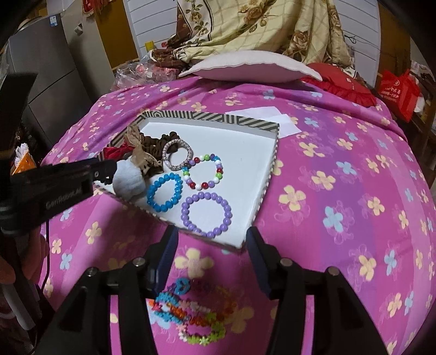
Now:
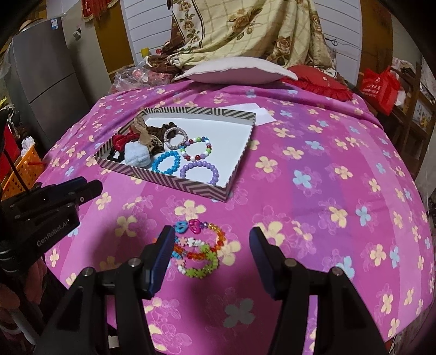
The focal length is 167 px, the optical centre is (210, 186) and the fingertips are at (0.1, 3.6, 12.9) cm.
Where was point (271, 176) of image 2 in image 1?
[298, 217]
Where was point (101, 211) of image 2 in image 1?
[90, 246]
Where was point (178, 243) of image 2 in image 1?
[179, 307]
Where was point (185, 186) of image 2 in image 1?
[188, 233]
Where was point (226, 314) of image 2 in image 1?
out of view
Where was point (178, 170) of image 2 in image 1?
[179, 204]
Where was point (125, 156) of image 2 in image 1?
[114, 182]
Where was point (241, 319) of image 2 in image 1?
out of view
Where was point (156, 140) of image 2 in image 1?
[151, 160]
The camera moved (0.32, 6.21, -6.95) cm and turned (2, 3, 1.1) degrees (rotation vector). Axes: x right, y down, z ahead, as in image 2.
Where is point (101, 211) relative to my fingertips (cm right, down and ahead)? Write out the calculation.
Match in image 1: (90, 246)
Lens distortion: too large to triangulate
Depth ≈ 26.5 cm
Right of the camera ≈ -20.7 cm
Down from the camera ≈ 4.6 cm
Offset = (right, down, depth) − fingertips = (-20.7, 4.6, 26.5) − (0.1, 3.6, 12.9) = (-20.8, 1.0, 13.6) cm
Would the fingertips close on that exact spot? no
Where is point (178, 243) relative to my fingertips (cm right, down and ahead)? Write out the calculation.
Match in image 1: (179, 307)
Lens distortion: too large to triangulate
Depth ≈ 20.9 cm
Right of the camera ≈ -4.2 cm
Down from the camera ≈ 7.5 cm
Offset = (right, down, depth) − fingertips = (-4.2, 7.5, 20.9) − (0.1, 3.6, 12.9) = (-4.3, 3.9, 8.0) cm
Would the fingertips close on that exact spot? no
